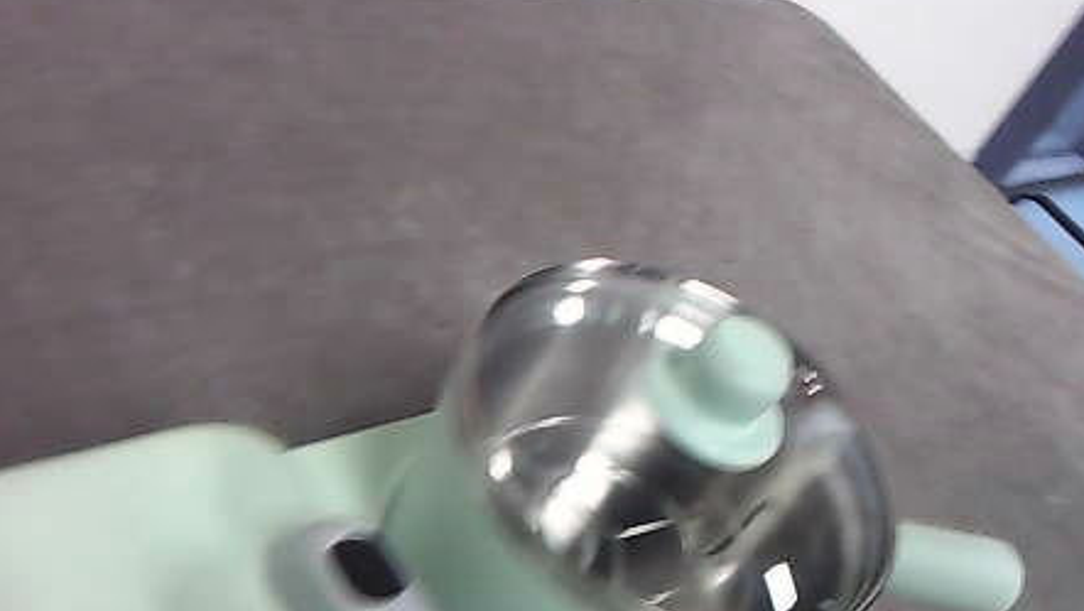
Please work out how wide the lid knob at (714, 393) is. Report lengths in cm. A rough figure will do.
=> Approximately 5 cm.
